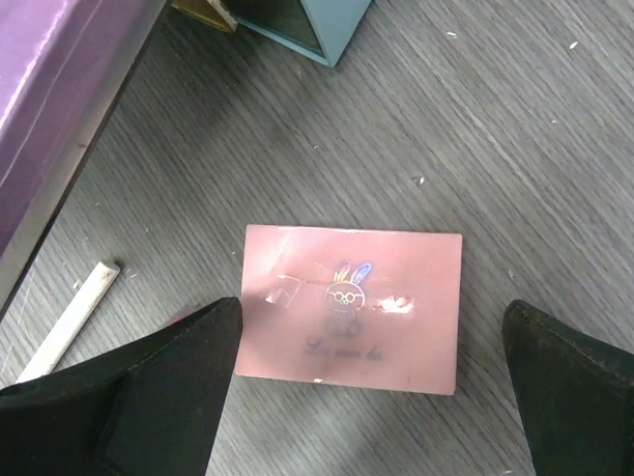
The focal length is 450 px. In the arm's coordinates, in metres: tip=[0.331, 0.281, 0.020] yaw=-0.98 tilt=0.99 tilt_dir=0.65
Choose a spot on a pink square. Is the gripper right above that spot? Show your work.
Pink square: pixel (351, 290)
Going straight down, the gripper lands at: (369, 308)
Error right in the image ≈ -0.006 m
Error up in the image ≈ 0.005 m
Image right, in the arm's axes = (cos(yaw), sin(yaw)) = (cos(-0.98), sin(-0.98)) = (0.557, -0.830)
Image up, in the arm's axes = (-sin(yaw), cos(yaw)) = (0.830, 0.557)
Move = error right · image right + error up · image up = -0.006 · (0.557, -0.830) + 0.005 · (0.830, 0.557) = (0.001, 0.008) m
Target = tip + move = (0.331, 0.281) + (0.001, 0.008) = (0.332, 0.289) m
Length of the move = √(0.001² + 0.008²) = 0.008 m
Lined up (within 0.02 m)? 0.008 < 0.02, so yes
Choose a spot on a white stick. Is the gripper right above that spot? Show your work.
White stick: pixel (67, 327)
Going straight down, the gripper lands at: (369, 308)
Error right in the image ≈ -0.114 m
Error up in the image ≈ -0.007 m
Image right, in the arm's axes = (cos(yaw), sin(yaw)) = (cos(-0.98), sin(-0.98)) = (0.557, -0.830)
Image up, in the arm's axes = (-sin(yaw), cos(yaw)) = (0.830, 0.557)
Move = error right · image right + error up · image up = -0.114 · (0.557, -0.830) + (-0.007) · (0.830, 0.557) = (-0.069, 0.091) m
Target = tip + move = (0.331, 0.281) + (-0.069, 0.091) = (0.262, 0.372) m
Length of the move = √((-0.069)² + 0.091²) = 0.114 m
Lined up (within 0.02 m)? 0.114 ≥ 0.02, so no
